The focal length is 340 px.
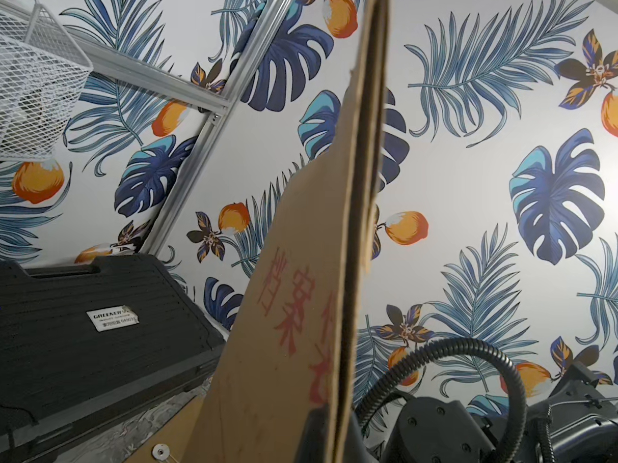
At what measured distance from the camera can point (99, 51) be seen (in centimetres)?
47.1

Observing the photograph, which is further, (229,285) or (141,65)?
(229,285)

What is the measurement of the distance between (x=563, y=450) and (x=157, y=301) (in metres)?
0.630

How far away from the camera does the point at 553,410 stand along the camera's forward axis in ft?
1.110

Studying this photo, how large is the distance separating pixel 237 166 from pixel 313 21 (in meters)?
0.349

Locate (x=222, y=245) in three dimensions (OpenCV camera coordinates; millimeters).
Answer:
(-217, 33, 887)

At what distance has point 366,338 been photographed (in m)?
0.800

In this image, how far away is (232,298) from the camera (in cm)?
89.9

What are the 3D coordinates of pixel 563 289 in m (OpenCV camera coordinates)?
(0.518, 0.110, 0.654)

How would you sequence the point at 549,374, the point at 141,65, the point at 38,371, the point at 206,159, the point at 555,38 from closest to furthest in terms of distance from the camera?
the point at 38,371, the point at 141,65, the point at 555,38, the point at 549,374, the point at 206,159

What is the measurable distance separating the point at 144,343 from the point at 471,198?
653 mm

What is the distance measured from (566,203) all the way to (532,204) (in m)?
0.061

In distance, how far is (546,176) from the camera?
2.105 feet

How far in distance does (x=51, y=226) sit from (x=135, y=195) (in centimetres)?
17.7

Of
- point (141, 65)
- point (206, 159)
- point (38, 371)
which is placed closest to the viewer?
point (38, 371)

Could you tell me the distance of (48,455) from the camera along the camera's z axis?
415 millimetres

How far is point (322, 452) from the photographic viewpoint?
75 millimetres

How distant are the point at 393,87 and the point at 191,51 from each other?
15.81 inches

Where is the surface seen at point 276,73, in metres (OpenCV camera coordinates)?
(-0.070, -0.339, 0.794)

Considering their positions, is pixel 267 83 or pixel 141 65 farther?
pixel 267 83

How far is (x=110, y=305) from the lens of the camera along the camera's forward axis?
22.98 inches

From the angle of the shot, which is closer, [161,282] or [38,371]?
[38,371]

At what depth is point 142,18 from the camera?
53.2 centimetres
